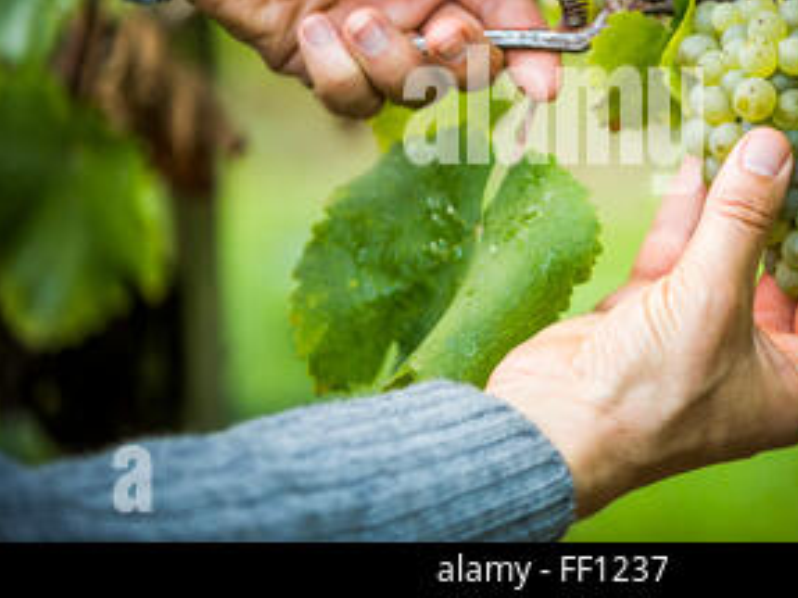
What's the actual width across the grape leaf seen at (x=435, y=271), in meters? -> 0.134 m or so.
